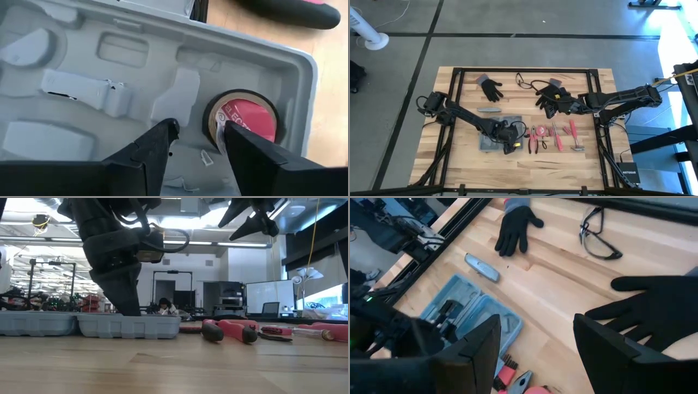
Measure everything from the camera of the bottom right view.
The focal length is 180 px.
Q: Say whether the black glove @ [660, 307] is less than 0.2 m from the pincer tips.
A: Nope.
